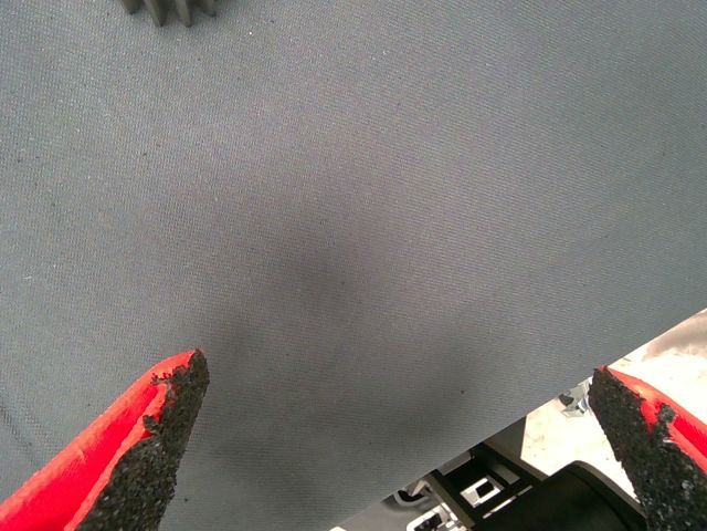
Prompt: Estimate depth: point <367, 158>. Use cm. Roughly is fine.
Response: The camera is 15 centimetres from point <367, 158>.

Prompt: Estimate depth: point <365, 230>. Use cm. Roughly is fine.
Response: The camera is 15 centimetres from point <365, 230>.

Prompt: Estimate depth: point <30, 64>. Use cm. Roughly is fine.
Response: The camera is 12 centimetres from point <30, 64>.

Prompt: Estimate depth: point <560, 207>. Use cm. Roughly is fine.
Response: The camera is 18 centimetres from point <560, 207>.

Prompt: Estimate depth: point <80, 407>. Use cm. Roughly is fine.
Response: The camera is 14 centimetres from point <80, 407>.

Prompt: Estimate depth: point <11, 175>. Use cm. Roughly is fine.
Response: The camera is 12 centimetres from point <11, 175>.

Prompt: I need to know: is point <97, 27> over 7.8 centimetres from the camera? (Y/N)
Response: Y

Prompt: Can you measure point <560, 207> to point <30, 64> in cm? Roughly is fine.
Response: approx 19 centimetres

